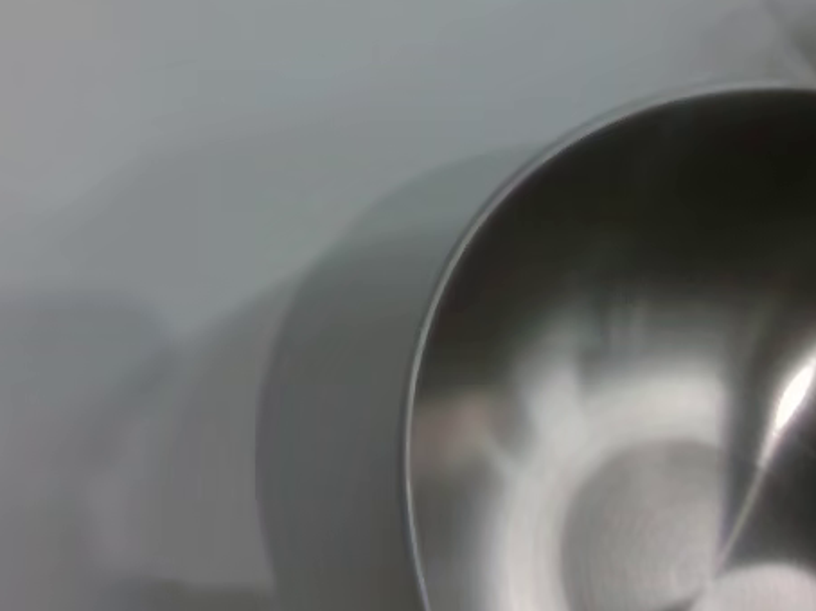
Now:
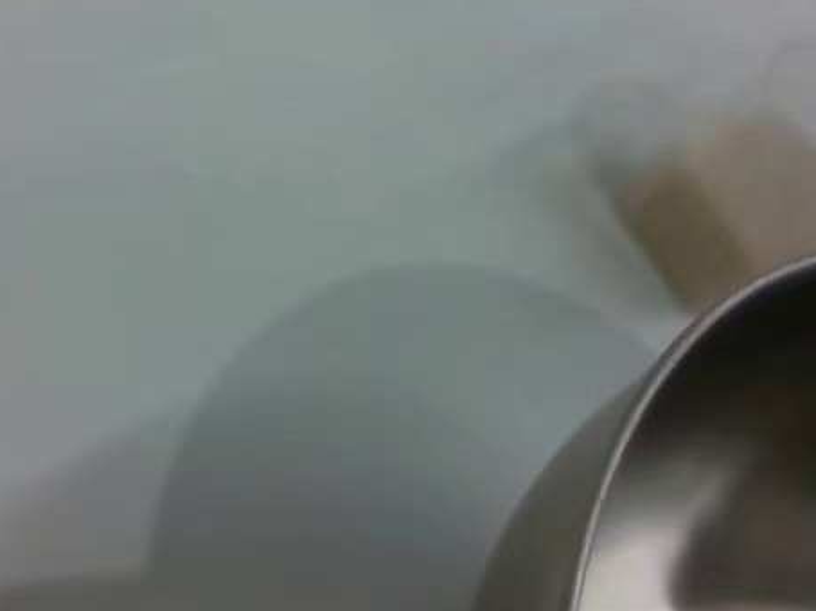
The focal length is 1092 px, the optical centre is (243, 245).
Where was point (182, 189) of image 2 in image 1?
[376, 117]
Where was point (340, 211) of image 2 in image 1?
[529, 115]
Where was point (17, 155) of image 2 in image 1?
[227, 110]
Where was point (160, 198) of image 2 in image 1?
[358, 128]
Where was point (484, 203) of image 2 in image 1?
[676, 86]
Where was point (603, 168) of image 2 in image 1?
[799, 33]
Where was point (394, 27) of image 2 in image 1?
out of view
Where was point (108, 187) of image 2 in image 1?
[310, 126]
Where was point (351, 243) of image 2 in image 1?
[544, 143]
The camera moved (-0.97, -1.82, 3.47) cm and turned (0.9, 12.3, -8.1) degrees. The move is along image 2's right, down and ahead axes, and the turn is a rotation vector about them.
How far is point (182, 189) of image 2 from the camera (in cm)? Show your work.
In image 1: (376, 117)
Lens distortion: small
With the camera's turn undone = (376, 117) rotated by (-0.9, -12.3, 8.1) degrees = (157, 138)
Disparity in y = 138 - 189 = -51 px
Pixels from centre = 138 - 245 = -107 px
Depth = (focal length · move down - pixels from centre · move ahead) / disparity = (1092 · (-1.82) - (-107) · 3.47) / (-51) = (-1987.44 - (-371.29)) / (-51) = -1616.15 / (-51) = 31.7 cm
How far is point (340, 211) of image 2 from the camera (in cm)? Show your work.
In image 1: (529, 115)
Lens distortion: small
With the camera's turn undone = (529, 115) rotated by (-0.9, -12.3, 8.1) degrees = (302, 160)
Disparity in y = 160 - 211 = -51 px
Pixels from centre = 160 - 245 = -85 px
Depth = (focal length · move down - pixels from centre · move ahead) / disparity = (1092 · (-1.82) - (-85) · 3.47) / (-51) = (-1987.44 - (-294.95)) / (-51) = -1692.49 / (-51) = 33.2 cm
